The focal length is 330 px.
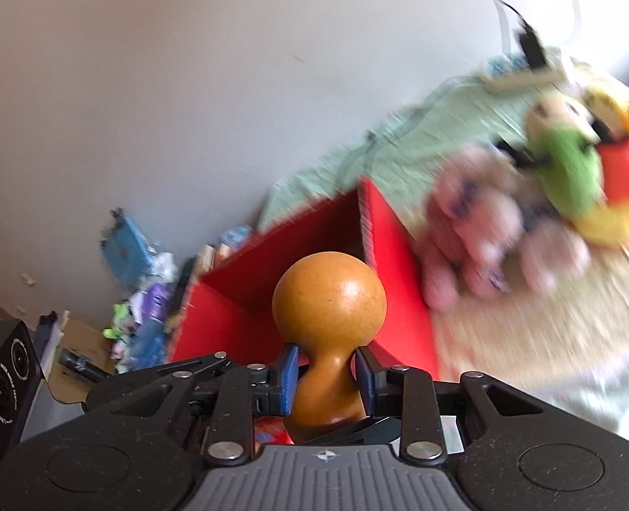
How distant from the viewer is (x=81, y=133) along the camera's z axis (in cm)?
75.7

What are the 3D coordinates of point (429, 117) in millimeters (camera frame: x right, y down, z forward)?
(218, -266, 586)

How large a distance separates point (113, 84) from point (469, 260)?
86.2cm

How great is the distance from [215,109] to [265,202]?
289mm

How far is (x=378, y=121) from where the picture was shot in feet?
2.30

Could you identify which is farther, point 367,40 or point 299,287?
point 367,40

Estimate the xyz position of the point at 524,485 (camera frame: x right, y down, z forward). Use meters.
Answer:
(0.035, 0.039, 0.039)

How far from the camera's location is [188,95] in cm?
68.9

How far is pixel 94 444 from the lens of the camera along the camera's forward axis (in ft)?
0.16

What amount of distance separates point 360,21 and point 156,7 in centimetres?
43.9

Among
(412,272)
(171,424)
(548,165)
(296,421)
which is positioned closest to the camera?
(171,424)

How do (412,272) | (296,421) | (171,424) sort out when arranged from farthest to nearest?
(412,272)
(296,421)
(171,424)

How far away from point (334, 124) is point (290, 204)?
0.676 ft

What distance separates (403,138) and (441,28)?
0.26m

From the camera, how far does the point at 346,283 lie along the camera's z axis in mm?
135

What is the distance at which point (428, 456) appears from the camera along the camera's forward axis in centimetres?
5.2

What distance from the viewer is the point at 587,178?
0.19 m

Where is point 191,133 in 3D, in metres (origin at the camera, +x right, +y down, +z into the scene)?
(-0.304, -0.301, 0.763)

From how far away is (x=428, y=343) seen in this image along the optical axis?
0.990 feet

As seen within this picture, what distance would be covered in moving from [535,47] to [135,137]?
90.6 cm

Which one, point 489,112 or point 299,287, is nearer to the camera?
point 299,287

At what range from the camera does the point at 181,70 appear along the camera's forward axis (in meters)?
0.64

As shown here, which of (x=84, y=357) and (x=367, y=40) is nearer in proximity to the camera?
(x=367, y=40)
